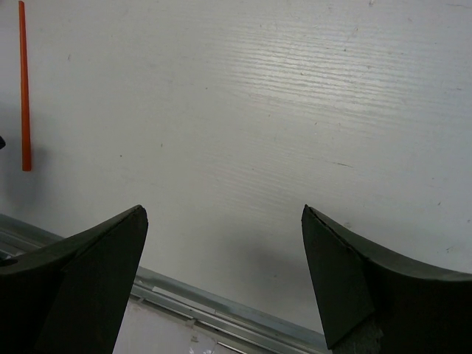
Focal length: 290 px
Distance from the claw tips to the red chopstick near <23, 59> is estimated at 0.33 m.
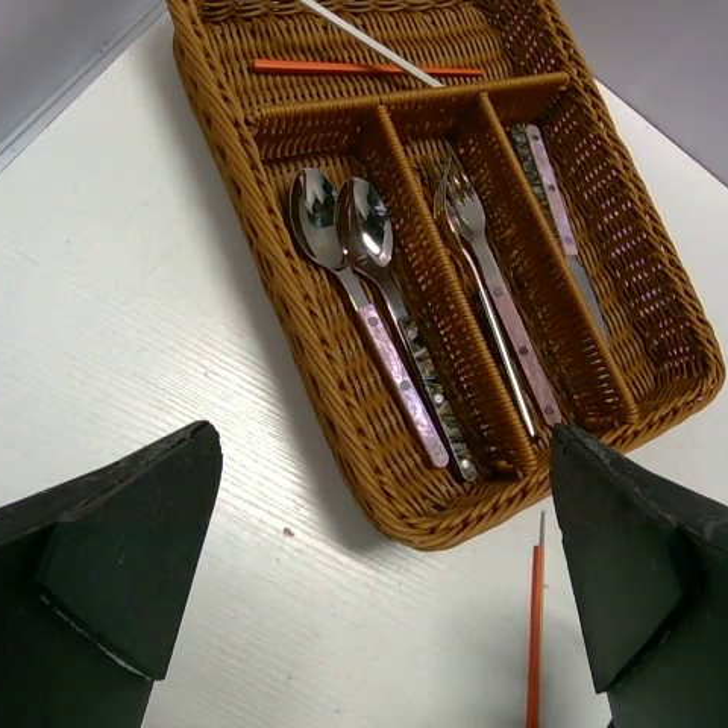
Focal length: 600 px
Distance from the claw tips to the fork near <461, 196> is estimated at 0.33 m.
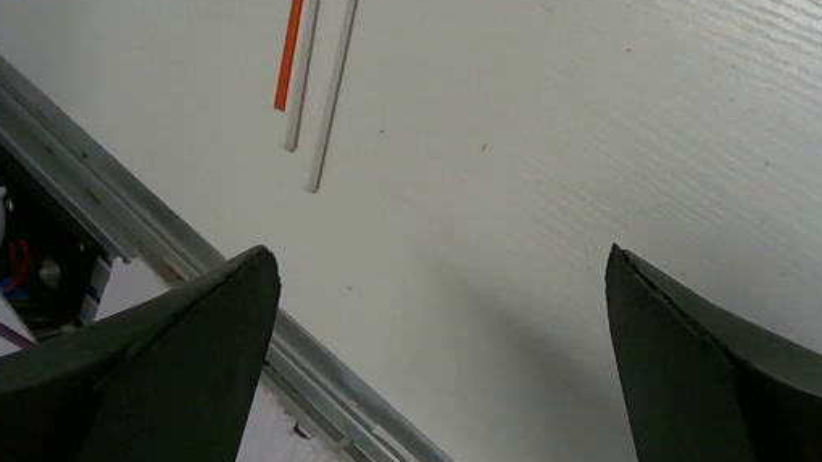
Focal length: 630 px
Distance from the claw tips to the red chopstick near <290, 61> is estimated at 0.21 m.
